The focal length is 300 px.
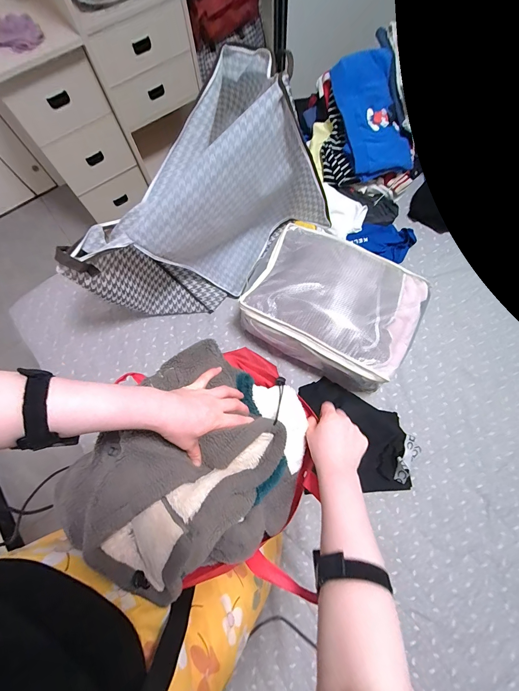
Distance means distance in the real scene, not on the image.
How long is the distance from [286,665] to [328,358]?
69.0 centimetres

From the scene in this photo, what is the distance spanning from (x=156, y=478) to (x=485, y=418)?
86.1 cm

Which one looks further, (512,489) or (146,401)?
(512,489)

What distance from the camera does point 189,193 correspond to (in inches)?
24.84

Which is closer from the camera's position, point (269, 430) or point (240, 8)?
point (269, 430)

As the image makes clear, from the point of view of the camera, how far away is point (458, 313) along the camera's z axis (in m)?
0.90

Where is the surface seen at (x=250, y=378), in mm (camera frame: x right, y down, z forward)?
(-15, 59, 525)

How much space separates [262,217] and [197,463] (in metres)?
0.73

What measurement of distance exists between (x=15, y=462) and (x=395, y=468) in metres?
1.50

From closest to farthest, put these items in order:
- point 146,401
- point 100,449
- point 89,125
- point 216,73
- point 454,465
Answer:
point 146,401, point 100,449, point 216,73, point 454,465, point 89,125

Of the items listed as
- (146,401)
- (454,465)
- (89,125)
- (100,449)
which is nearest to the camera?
(146,401)

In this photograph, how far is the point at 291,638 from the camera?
0.68 metres

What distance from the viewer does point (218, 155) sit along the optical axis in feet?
2.00

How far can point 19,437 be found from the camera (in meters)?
0.30

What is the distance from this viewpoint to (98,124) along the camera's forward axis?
1.19m

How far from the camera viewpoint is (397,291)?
29.52 inches

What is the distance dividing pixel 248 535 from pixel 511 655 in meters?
0.75

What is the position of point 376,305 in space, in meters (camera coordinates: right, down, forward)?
(0.286, -0.098, 0.726)

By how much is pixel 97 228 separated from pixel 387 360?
759mm

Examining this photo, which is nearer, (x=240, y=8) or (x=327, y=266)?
(x=327, y=266)

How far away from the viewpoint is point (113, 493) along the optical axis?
410mm

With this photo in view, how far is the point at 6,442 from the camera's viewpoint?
0.982 ft

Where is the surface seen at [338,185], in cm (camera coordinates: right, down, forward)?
(25.8, -52.4, 97.3)
